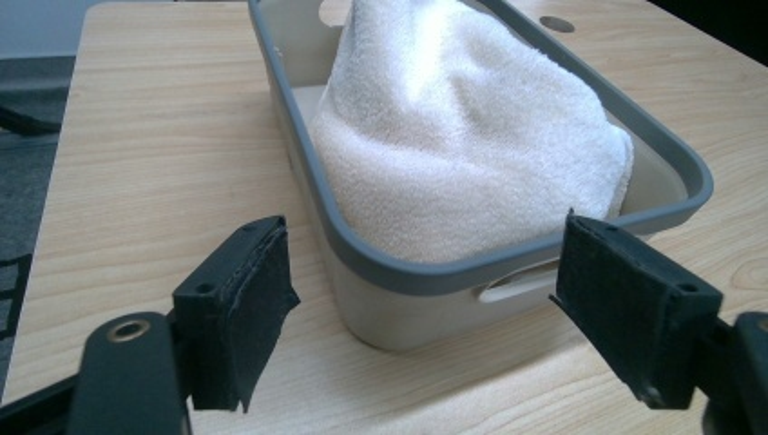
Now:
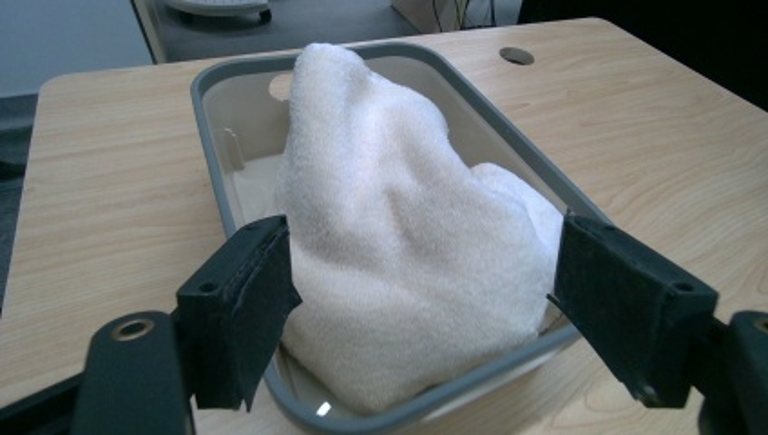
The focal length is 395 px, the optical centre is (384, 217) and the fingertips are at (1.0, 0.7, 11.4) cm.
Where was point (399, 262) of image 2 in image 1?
[463, 142]
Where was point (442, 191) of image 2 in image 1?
[513, 70]
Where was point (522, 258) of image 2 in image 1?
[595, 138]
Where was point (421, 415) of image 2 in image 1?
[479, 283]
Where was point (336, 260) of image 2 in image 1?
[395, 141]
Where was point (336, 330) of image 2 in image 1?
[395, 202]
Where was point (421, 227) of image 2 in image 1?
[489, 105]
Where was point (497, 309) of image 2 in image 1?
[568, 183]
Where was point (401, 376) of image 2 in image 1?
[463, 247]
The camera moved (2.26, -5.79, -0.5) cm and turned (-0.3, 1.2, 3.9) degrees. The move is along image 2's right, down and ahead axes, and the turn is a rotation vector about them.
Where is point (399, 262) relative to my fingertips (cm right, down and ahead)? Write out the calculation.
Match in image 1: (463, 142)
Lens distortion: small
With the camera's turn undone = (463, 142) rotated by (0.3, -1.2, -3.9) degrees = (449, 135)
Shift in y = 135 - 262 = -127 px
Pixels from centre = 135 - 217 = -82 px
Depth = (focal length * move down - pixels from centre * move ahead) / shift = (395 * (-5.79) - (-82) * (-0.5)) / (-127) = (-2287.05 - 41) / (-127) = -2328.05 / (-127) = 18.3 cm
Right of the camera = (x - centre x) * depth / focal length = (399 - 384) * 18.3 / 395 = 0.7 cm
Down from the camera = (y - centre y) * depth / focal length = (262 - 217) * 18.3 / 395 = 2.1 cm
From the fingertips = (right, down, depth) - fingertips = (0.7, 2.1, 18.3) - (1.0, 0.7, 11.4) = (-0.3, 1.4, 6.9) cm
Between the fingers? no
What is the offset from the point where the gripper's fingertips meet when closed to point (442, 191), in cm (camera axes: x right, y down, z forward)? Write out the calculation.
Match in image 1: (513, 70)
Lens distortion: small
With the camera's turn undone = (513, 70) rotated by (0.3, -1.2, -3.9) degrees = (494, 60)
Shift in y = 60 - 191 = -131 px
Pixels from centre = 60 - 217 = -157 px
Depth = (focal length * move down - pixels from centre * move ahead) / shift = (395 * (-5.79) - (-157) * (-0.5)) / (-131) = (-2287.05 - 78.5) / (-131) = -2365.55 / (-131) = 18.1 cm
Right of the camera = (x - centre x) * depth / focal length = (442 - 384) * 18.1 / 395 = 2.7 cm
Down from the camera = (y - centre y) * depth / focal length = (191 - 217) * 18.1 / 395 = -1.2 cm
From the fingertips = (right, down, depth) - fingertips = (2.7, -1.2, 18.1) - (1.0, 0.7, 11.4) = (1.7, -1.9, 6.7) cm
Between the fingers? no
